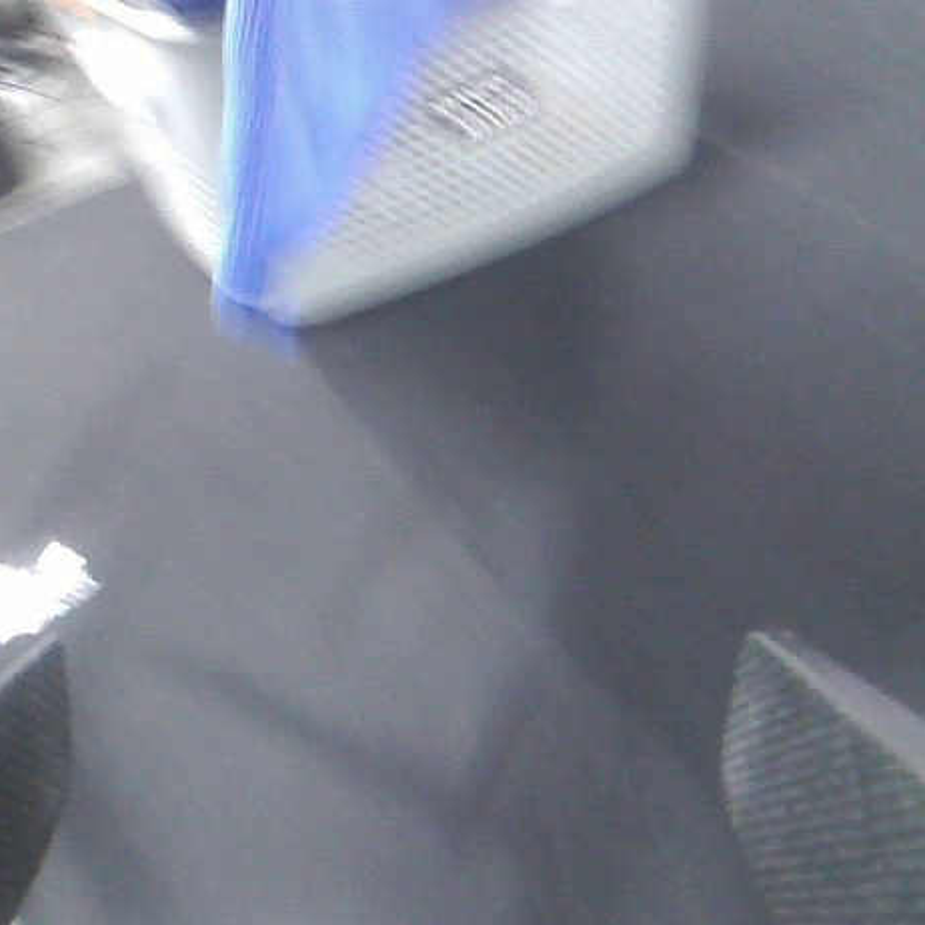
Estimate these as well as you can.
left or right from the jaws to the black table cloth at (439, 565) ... Right.
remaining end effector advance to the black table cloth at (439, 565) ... 11.3 inches.
